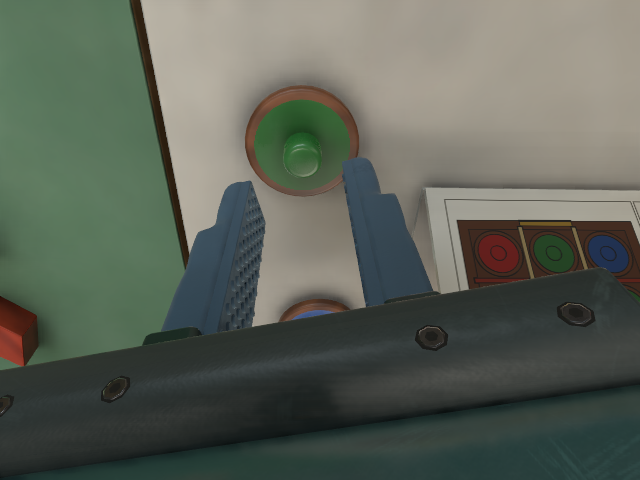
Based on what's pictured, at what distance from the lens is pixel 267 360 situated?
6.2 centimetres

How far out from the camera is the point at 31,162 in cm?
19.3

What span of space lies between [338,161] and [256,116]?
43mm

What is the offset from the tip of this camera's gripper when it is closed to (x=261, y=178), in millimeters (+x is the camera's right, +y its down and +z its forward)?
(-21, -12, 40)

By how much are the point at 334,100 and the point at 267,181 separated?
49 millimetres

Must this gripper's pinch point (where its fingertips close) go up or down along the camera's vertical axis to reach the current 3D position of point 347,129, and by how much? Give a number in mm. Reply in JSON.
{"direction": "up", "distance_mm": 32}

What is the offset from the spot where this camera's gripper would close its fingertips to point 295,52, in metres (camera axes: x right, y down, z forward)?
(-0.004, -0.062, 0.018)

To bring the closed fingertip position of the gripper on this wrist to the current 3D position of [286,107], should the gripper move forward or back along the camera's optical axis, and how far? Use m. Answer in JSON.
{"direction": "forward", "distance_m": 0.020}

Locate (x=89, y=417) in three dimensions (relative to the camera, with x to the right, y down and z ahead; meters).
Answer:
(-0.035, 0.027, 0.060)

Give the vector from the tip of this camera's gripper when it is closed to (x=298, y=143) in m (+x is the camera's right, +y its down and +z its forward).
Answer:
(-0.002, -0.023, 0.015)

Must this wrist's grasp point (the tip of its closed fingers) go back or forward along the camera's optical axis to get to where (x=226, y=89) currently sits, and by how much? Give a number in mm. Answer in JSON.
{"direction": "forward", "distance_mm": 26}

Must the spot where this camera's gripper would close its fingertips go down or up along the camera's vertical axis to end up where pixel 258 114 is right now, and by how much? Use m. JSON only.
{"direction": "up", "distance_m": 0.037}

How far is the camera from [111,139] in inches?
7.40

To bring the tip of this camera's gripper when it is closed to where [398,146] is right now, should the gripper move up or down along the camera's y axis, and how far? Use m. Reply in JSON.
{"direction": "up", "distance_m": 0.028}

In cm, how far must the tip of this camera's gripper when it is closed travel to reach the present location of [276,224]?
7.1

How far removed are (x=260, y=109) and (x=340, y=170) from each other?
1.82 inches

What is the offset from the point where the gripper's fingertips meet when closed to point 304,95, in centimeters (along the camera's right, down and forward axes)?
(0.0, -4.4, 1.8)

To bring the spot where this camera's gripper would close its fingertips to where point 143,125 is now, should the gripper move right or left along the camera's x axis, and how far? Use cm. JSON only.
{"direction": "left", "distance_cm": 7.5}

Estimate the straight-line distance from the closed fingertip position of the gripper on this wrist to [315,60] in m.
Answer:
0.06

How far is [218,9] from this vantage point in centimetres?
15.9
